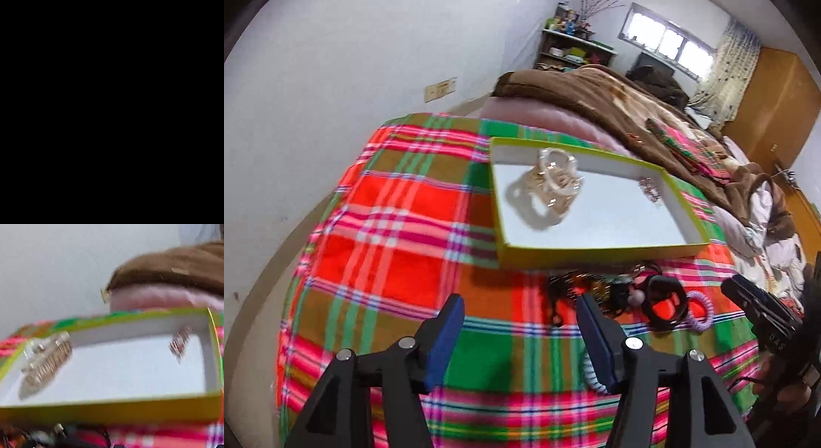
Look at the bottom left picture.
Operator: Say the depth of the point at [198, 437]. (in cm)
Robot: about 16.0 cm
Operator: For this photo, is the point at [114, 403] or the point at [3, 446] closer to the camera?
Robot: the point at [114, 403]
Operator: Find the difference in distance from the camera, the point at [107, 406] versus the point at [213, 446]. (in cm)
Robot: about 3.6 cm
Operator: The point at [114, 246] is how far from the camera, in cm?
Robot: about 131.6 cm
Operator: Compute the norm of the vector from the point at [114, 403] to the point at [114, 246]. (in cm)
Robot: about 127.6 cm
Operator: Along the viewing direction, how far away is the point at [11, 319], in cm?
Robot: about 102.3 cm
